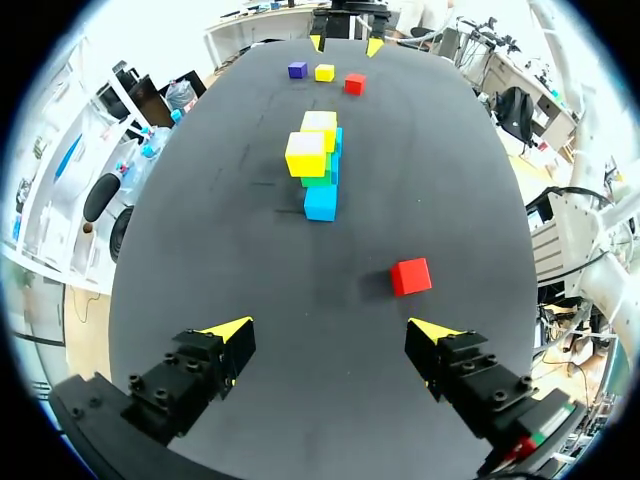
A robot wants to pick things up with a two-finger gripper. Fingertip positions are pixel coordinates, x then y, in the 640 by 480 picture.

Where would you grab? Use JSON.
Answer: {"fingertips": [[379, 267], [432, 290]]}

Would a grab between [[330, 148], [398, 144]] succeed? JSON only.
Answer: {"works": false, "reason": "finger_hits_object"}

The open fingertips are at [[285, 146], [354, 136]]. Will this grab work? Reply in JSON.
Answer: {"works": true}

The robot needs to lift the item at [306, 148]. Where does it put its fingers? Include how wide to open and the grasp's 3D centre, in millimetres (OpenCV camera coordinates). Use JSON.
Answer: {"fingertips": [[282, 161], [345, 160]], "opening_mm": 62, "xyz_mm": [-15, -81, 190]}

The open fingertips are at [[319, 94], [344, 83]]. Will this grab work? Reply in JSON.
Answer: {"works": false, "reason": "finger_hits_object"}

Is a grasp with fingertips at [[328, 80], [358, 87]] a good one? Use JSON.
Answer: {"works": false, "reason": "finger_hits_object"}

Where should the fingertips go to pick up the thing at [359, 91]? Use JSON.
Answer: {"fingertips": [[342, 85], [369, 91]]}

